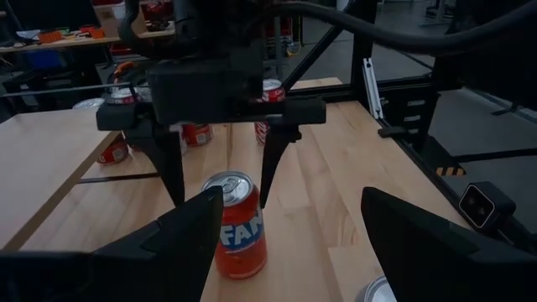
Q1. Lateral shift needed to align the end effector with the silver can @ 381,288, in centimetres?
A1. Just about 10.8 centimetres to the right.

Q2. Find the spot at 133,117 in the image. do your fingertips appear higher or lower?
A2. The fingertips are lower in the image.

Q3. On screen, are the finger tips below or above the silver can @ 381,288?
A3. The finger tips appear above the silver can @ 381,288 in the photo.

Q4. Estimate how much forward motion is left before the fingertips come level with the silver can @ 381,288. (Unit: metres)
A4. Approximately 0.125 metres.

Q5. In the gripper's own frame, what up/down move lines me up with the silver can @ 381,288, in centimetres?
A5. You'd move 17.8 centimetres down.

